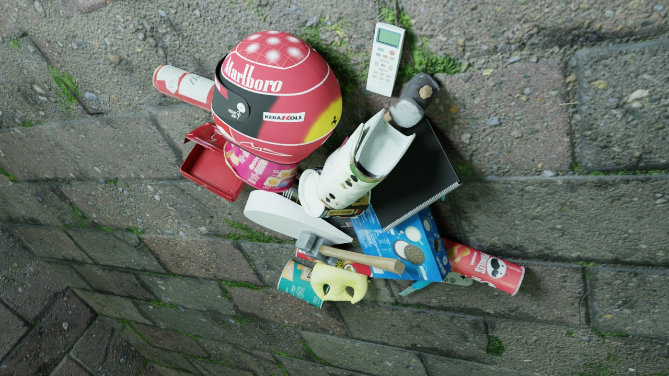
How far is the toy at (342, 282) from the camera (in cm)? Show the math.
Endpoints: (310, 276), (366, 292)
True size: about 16.5 cm
Size in pixels = sqrt((366 - 310)^2 + (292 - 276)^2) = 58 px
Focal length: about 480 px
Depth = focal length * true size / size in pixels = 480 * 16.5 / 58 = 136.6 cm
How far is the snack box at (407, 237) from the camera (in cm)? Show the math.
Endpoints: (350, 218), (450, 270)
True size: about 25.5 cm
Size in pixels = sqrt((450 - 350)^2 + (270 - 218)^2) = 113 px
Depth = focal length * true size / size in pixels = 480 * 25.5 / 113 = 108.3 cm
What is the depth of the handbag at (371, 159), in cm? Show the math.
Endpoints: (396, 129), (324, 205)
True size: about 19.2 cm
Size in pixels = sqrt((396 - 324)^2 + (205 - 129)^2) = 105 px
Depth = focal length * true size / size in pixels = 480 * 19.2 / 105 = 87.8 cm
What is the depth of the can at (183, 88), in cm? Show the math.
Endpoints: (153, 74), (212, 96)
True size: about 14.3 cm
Size in pixels = sqrt((212 - 153)^2 + (96 - 74)^2) = 63 px
Depth = focal length * true size / size in pixels = 480 * 14.3 / 63 = 109.0 cm
